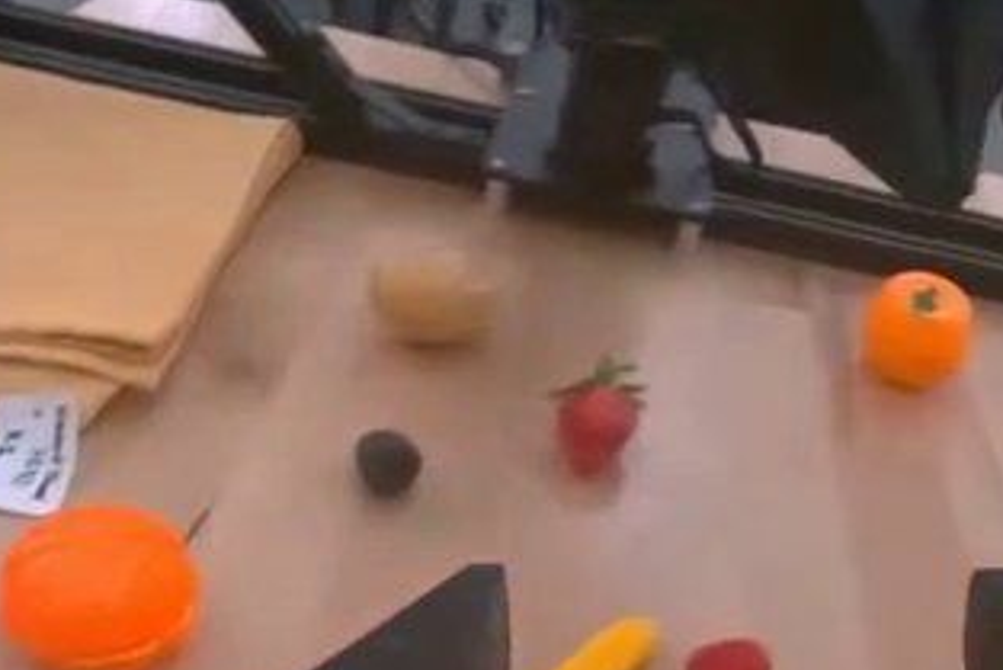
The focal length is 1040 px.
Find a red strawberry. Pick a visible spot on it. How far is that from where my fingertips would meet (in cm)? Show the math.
Where the fingertips would meet: at (722, 631), depth ≈ 10.9 cm
Red strawberry: at (600, 402), depth ≈ 40.6 cm
Forward = object depth - fingertip depth = 40.6 - 10.9 = 29.7 cm
Right of the fingertips ≈ -1.9 cm
Down from the fingertips ≈ -3.9 cm
Total distance = √(forward² + right² + down²) = √(29.7² + (-1.9)² + (-3.9)²) = 30.0 cm
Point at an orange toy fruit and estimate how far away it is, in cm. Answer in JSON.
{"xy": [100, 572], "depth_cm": 28.9}
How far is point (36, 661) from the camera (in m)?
0.298
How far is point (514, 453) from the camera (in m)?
0.412
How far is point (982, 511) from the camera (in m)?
0.446
